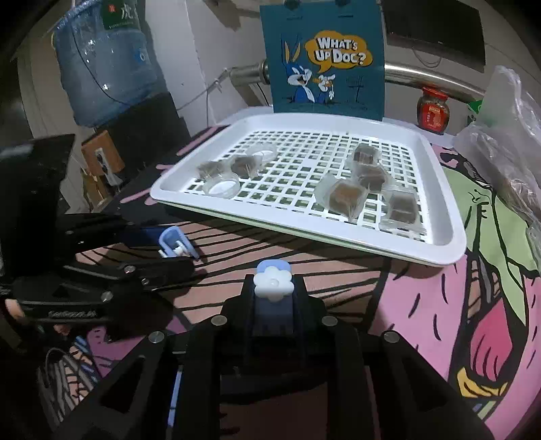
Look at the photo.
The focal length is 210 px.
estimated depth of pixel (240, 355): 0.063 meters
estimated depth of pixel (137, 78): 0.329 meters
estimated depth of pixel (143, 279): 0.115 meters
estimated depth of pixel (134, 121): 0.378 meters
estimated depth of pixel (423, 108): 0.316 meters
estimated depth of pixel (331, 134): 0.303 meters
